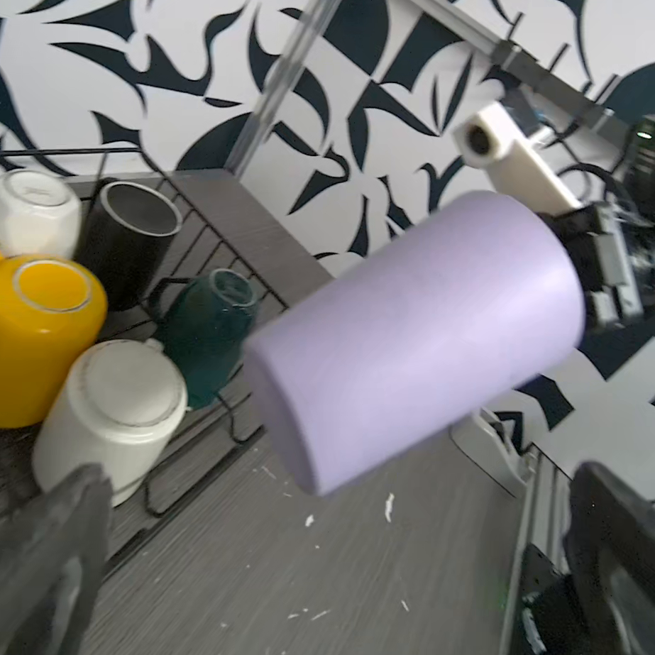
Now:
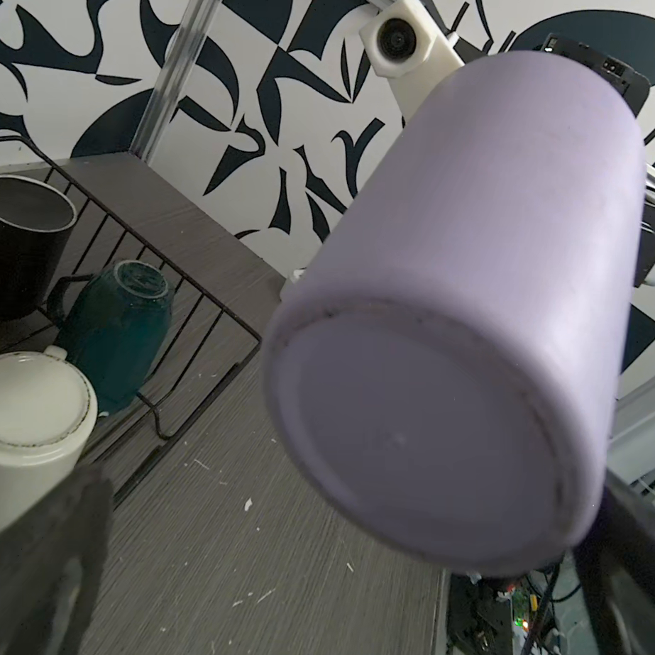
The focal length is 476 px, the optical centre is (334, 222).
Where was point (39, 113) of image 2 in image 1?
[153, 129]
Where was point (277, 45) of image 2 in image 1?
[370, 77]
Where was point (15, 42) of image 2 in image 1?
[142, 66]
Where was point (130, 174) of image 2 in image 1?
[224, 190]
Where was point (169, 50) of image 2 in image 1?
[269, 78]
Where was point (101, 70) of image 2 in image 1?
[209, 93]
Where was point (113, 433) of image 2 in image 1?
[193, 428]
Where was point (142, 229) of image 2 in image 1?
[234, 241]
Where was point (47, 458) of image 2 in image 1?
[142, 439]
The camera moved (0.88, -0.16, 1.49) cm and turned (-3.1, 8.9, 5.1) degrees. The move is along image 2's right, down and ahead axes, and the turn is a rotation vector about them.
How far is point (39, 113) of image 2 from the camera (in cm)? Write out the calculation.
Same point in image 1: (153, 129)
Lens distortion: small, but non-square pixels can throw off triangulation
Depth ≈ 68.6 cm
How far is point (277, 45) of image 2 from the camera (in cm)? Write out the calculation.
Same point in image 1: (370, 77)
Lens distortion: small, but non-square pixels can throw off triangulation
Depth ≈ 82.6 cm
